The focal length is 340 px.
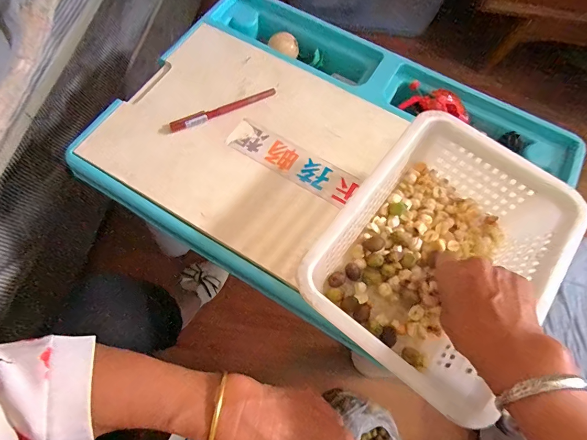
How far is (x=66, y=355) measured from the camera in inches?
10.25

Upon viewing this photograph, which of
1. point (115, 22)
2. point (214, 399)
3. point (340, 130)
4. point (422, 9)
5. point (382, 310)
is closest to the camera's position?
point (214, 399)

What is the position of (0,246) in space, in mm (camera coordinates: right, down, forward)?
(-456, 41, 494)

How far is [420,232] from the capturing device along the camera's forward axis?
39.6 cm

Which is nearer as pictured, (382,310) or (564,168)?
(382,310)

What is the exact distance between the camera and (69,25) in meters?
0.533

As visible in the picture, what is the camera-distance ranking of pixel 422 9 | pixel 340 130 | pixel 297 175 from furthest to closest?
pixel 422 9 > pixel 340 130 > pixel 297 175

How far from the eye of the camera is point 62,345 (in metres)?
0.269

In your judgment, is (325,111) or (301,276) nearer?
(301,276)

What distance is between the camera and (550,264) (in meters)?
0.332

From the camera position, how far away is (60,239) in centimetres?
57.8

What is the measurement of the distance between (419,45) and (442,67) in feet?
0.368

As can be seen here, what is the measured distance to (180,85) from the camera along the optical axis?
474 mm

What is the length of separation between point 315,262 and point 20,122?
1.640 ft

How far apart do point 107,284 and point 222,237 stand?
1.251ft

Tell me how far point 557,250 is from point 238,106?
1.314 feet

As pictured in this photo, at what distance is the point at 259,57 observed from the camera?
19.75 inches

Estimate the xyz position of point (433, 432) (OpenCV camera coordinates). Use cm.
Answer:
(28.0, 42.8, 69.4)

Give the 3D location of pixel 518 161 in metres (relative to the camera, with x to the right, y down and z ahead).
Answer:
(0.238, -0.062, 0.373)

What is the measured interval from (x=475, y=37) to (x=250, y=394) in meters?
1.219

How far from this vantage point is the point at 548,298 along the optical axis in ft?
1.021

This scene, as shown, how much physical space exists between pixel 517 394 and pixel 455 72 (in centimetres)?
117.4

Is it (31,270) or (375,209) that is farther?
(31,270)
